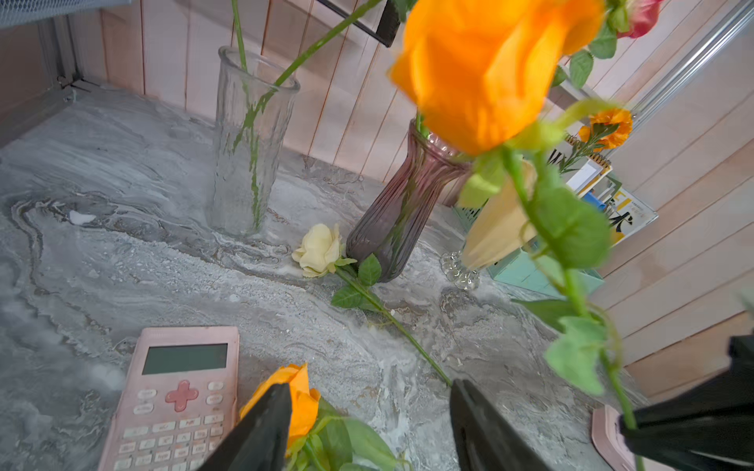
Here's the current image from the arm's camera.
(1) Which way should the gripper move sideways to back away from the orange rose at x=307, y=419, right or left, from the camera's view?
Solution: right
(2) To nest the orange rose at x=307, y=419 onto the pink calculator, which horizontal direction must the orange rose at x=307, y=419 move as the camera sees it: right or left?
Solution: left
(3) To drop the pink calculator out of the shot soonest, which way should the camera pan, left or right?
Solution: right
